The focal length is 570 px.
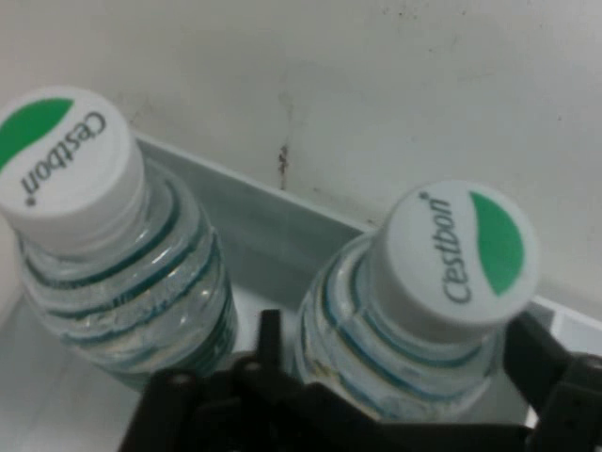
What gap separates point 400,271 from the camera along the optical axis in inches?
4.43

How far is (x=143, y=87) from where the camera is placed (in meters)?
0.354

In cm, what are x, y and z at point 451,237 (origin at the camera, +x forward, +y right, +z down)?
(11.6, 3.0, 0.3)

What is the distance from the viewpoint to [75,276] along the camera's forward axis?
0.142 meters

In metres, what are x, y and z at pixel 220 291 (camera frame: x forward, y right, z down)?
(0.191, -0.027, 0.022)

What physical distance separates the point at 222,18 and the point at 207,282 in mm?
256

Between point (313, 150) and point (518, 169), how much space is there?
0.123m

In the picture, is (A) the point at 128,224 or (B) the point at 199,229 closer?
(A) the point at 128,224

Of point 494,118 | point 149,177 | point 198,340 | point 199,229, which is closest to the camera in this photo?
point 149,177

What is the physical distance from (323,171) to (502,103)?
0.412ft

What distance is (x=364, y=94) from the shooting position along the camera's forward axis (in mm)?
359

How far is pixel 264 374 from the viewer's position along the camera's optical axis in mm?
130

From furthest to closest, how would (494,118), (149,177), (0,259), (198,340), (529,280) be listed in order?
1. (494,118)
2. (0,259)
3. (198,340)
4. (149,177)
5. (529,280)

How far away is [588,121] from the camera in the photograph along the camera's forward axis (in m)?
0.359

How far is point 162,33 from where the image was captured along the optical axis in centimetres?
37.1

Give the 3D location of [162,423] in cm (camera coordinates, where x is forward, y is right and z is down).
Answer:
(11.0, -2.7, 3.8)

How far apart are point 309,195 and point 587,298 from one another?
0.162 meters

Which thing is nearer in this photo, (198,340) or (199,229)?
(199,229)

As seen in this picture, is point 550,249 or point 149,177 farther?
point 550,249

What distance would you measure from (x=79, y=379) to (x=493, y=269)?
0.756ft

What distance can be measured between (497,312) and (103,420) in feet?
0.730

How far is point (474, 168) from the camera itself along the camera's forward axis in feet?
1.120

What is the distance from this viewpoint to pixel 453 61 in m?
0.373
